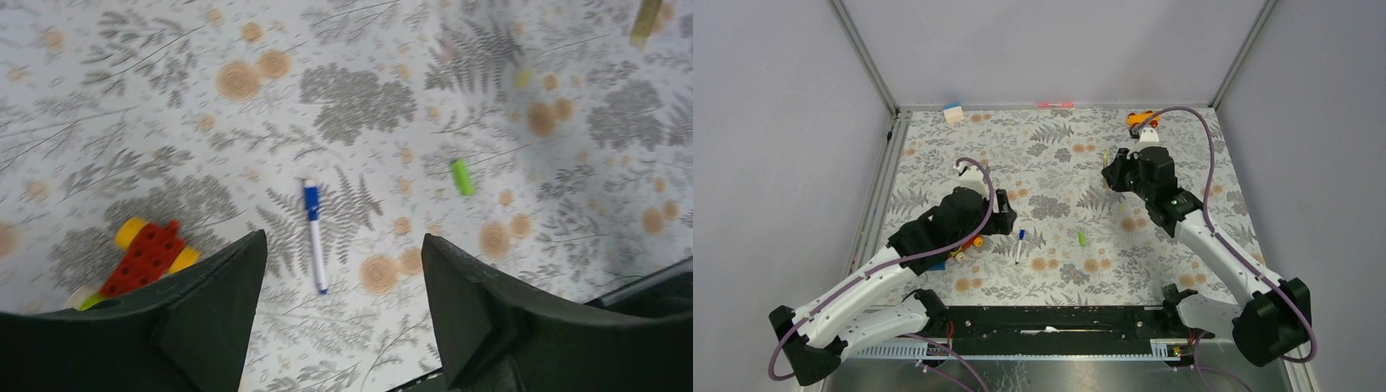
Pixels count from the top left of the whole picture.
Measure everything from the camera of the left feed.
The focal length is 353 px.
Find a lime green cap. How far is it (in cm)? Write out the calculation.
Location: (462, 176)
Edges: (455, 161), (469, 195)
Apparent size = √((469 - 455)² + (195 - 161)²) = 37 px
True size ≈ 4.1 cm
Distance from the camera = focal length × true size / apparent size = 353 × 4.1 / 37 = 39.1 cm
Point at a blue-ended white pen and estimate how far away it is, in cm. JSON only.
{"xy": [315, 236], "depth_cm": 34.0}
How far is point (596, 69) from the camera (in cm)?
48.0
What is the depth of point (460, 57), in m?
0.419
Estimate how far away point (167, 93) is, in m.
0.324
